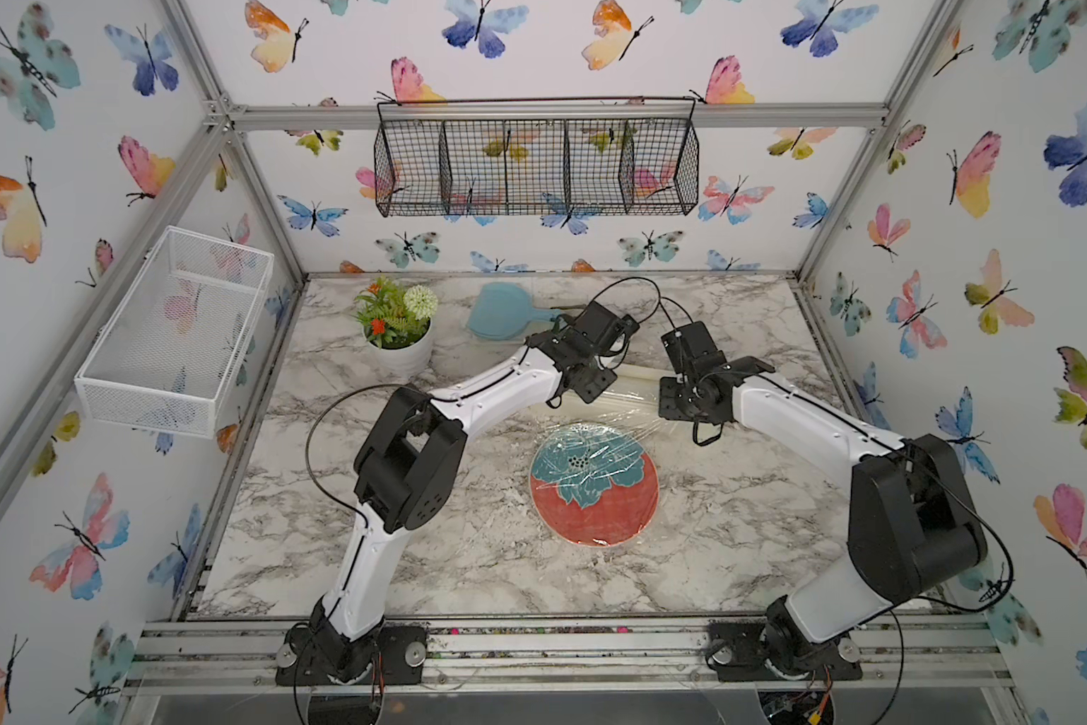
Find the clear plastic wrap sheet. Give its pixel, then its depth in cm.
(591, 485), 90.3 cm
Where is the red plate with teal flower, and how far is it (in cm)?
(592, 486), 90.3 cm
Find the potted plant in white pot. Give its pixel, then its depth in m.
(396, 320), 0.941 m
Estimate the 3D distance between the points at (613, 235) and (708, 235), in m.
0.209
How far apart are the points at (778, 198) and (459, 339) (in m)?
0.731
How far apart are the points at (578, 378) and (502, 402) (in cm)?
14.0
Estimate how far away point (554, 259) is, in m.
1.254
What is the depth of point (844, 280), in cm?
113.3
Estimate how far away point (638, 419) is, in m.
0.922
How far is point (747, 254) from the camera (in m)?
1.236
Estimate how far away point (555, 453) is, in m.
0.932
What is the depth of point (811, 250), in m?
1.203
